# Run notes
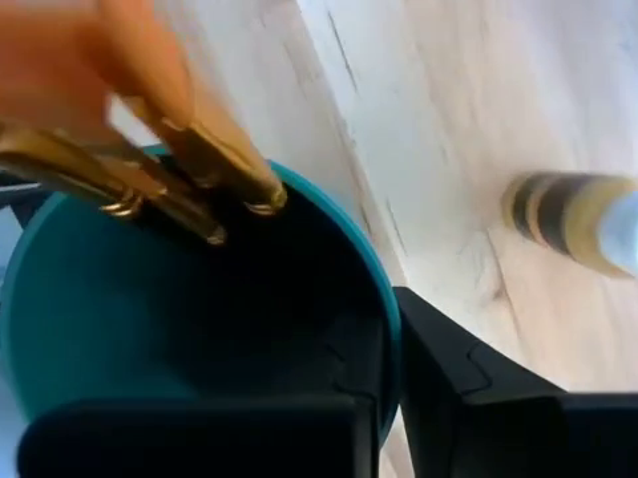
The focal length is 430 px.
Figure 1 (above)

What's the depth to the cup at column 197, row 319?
Roughly 12.9 centimetres.
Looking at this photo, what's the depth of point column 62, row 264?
Roughly 10.8 centimetres.
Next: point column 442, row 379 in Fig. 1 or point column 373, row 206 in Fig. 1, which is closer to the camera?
Point column 442, row 379 in Fig. 1.
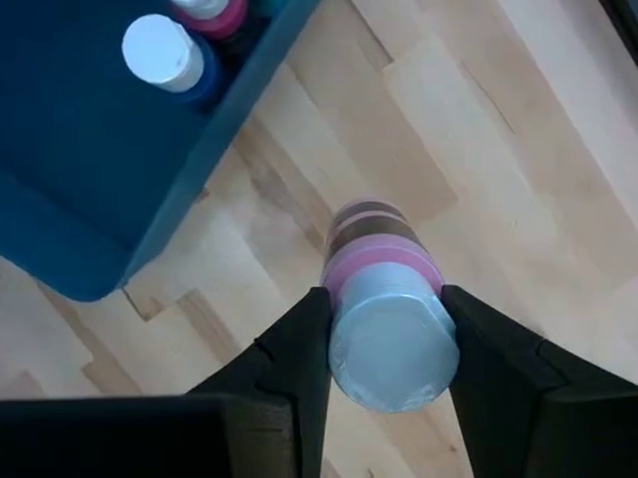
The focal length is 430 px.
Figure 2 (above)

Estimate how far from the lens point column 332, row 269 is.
Roughly 11.0 centimetres.
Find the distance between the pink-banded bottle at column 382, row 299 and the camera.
Roughly 8.3 centimetres.
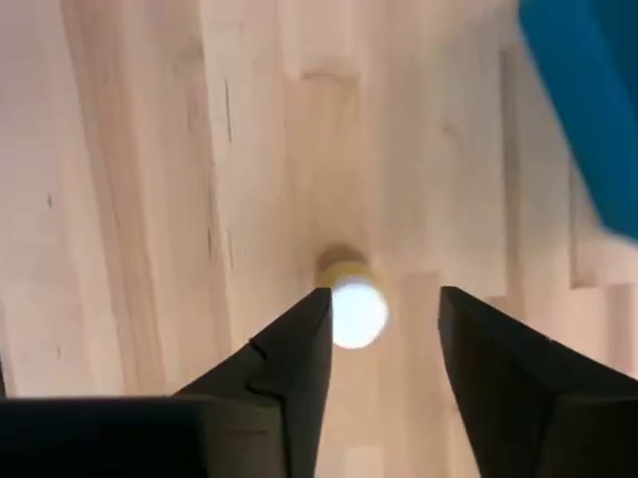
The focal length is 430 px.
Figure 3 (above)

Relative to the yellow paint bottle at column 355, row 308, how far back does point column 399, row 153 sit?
Roughly 9.0 centimetres.
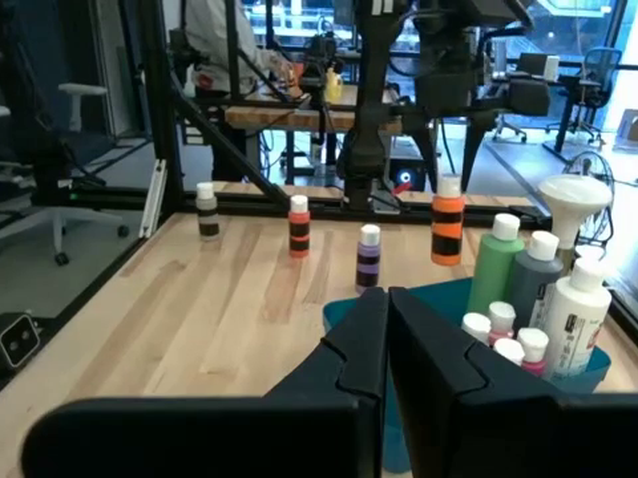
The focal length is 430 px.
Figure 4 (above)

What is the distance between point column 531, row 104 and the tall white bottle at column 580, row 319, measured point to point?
Roughly 20.4 centimetres.
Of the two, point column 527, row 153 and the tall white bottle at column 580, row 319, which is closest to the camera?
The tall white bottle at column 580, row 319.
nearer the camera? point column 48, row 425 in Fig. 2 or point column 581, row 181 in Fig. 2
Point column 48, row 425 in Fig. 2.
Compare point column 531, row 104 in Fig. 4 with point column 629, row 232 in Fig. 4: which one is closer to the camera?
Point column 531, row 104 in Fig. 4.
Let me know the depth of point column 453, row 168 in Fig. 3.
Roughly 26.3 centimetres.
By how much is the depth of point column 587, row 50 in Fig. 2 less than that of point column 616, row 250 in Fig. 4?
209.9 centimetres.
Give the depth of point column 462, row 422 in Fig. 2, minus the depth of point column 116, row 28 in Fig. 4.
-349.5 centimetres.
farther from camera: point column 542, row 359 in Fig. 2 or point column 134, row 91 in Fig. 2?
Point column 134, row 91 in Fig. 2.
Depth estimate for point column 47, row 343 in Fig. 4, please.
Roughly 52.5 centimetres.
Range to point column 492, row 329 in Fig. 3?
Roughly 7.7 centimetres.
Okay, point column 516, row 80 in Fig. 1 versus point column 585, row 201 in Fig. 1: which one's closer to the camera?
Point column 585, row 201 in Fig. 1.
